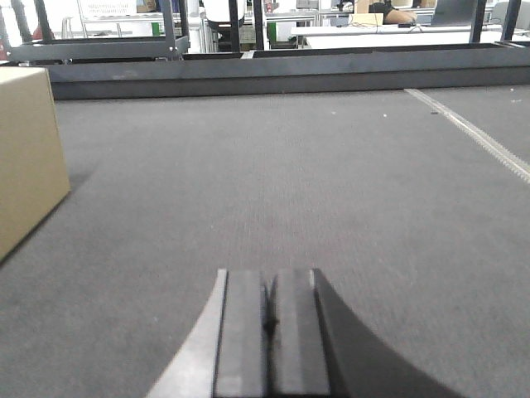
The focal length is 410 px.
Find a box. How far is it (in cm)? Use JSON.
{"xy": [29, 153], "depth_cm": 41.9}
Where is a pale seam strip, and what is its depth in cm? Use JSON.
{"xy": [480, 138], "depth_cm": 63.1}
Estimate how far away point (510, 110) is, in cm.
74.0
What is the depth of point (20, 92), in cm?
40.2
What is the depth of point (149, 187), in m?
0.528
